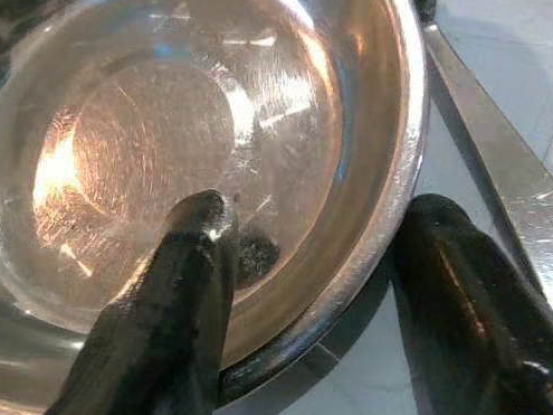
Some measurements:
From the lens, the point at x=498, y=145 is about 10.3 cm away.
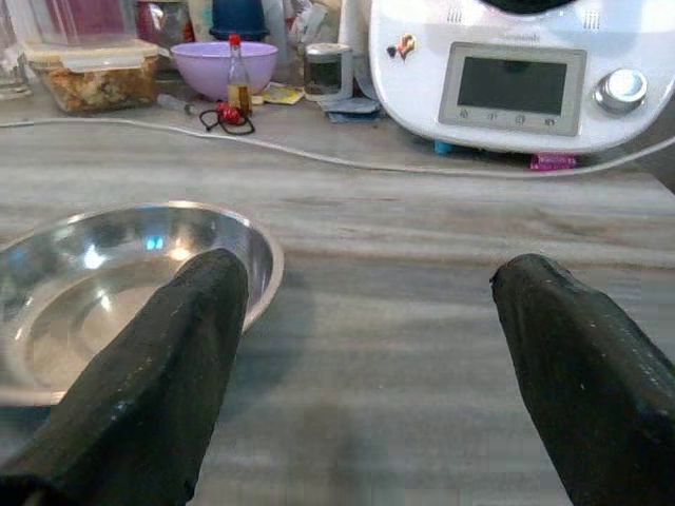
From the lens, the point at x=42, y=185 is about 33.2 cm away.
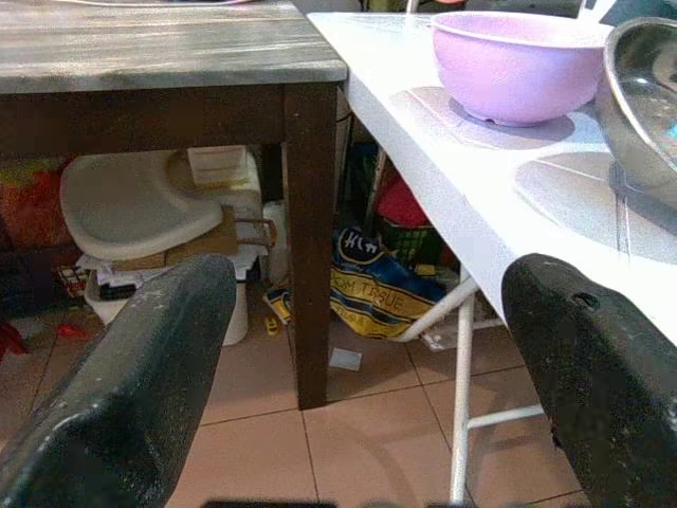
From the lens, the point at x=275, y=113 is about 47.7 cm away.
